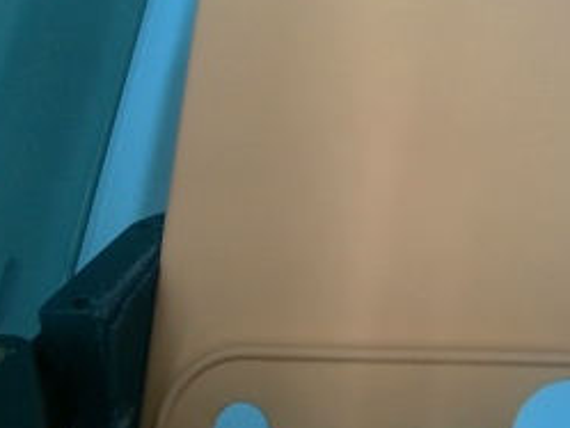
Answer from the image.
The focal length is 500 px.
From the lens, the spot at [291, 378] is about 6.4 cm away.
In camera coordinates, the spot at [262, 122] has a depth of 7.6 cm.
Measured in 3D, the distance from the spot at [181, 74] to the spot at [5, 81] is 5.8 cm.
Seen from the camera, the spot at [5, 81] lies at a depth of 17.5 cm.
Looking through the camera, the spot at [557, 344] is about 6.1 cm away.
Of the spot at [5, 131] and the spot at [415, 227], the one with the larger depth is the spot at [5, 131].
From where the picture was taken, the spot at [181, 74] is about 17.2 cm away.
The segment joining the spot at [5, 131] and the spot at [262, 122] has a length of 12.9 cm.
